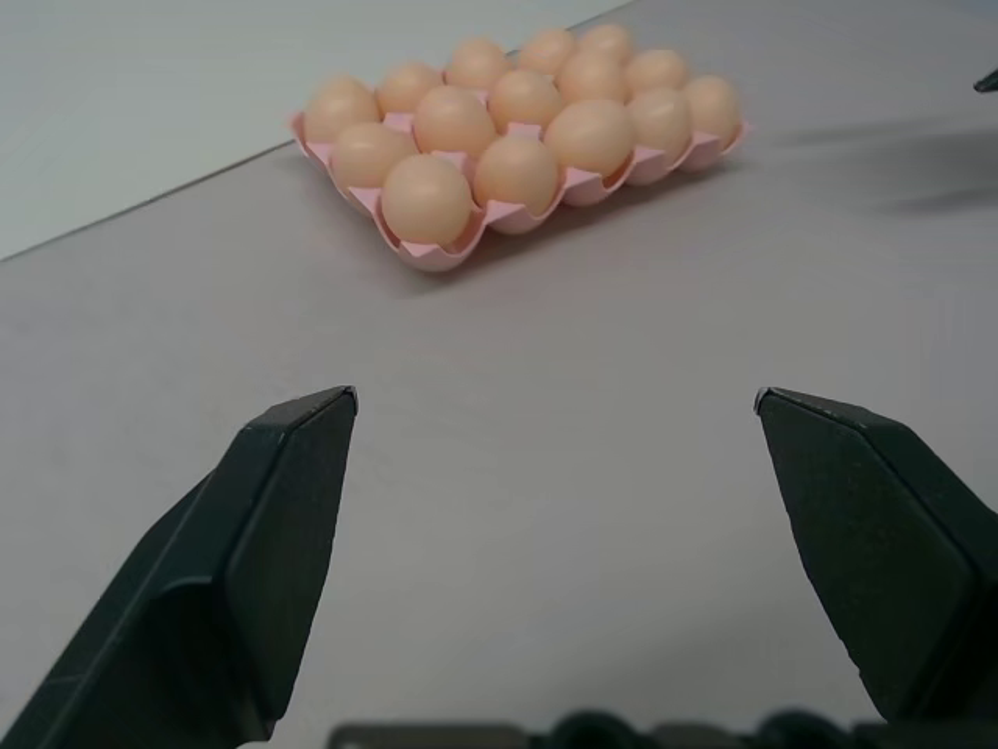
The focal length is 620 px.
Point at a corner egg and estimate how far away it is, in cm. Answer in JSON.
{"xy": [345, 102], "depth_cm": 29.7}
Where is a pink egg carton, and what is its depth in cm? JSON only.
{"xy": [583, 188], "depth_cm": 29.3}
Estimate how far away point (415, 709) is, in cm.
16.1
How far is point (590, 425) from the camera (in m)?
0.23
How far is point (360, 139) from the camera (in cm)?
27.3
